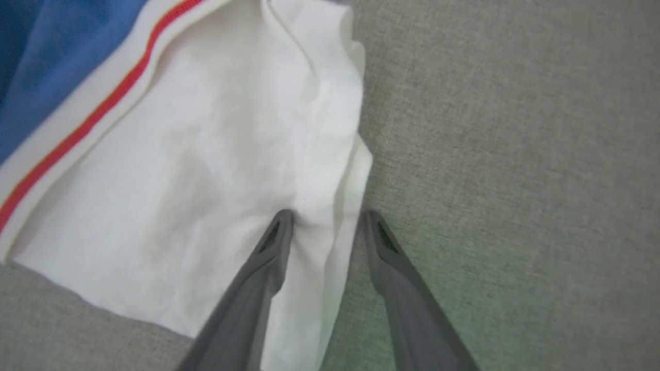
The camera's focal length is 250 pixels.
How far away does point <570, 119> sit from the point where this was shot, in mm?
98 mm
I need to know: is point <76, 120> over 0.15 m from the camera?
No
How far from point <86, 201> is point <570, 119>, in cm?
19.3 cm
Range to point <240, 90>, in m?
0.094 m
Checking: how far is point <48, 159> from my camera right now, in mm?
92 mm
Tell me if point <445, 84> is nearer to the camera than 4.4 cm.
No
